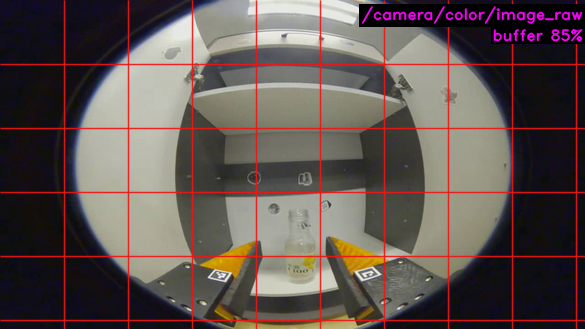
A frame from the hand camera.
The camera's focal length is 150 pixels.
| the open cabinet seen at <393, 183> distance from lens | 36.9 cm. |
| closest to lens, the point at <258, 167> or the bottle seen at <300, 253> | The bottle seen at <300, 253>. |
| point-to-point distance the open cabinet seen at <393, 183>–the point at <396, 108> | 25.1 cm. |
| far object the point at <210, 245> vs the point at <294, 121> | The point at <294, 121>. |
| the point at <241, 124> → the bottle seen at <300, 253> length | 42.5 cm. |
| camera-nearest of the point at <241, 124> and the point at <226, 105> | The point at <226, 105>. |
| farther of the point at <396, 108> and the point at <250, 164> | The point at <250, 164>. |
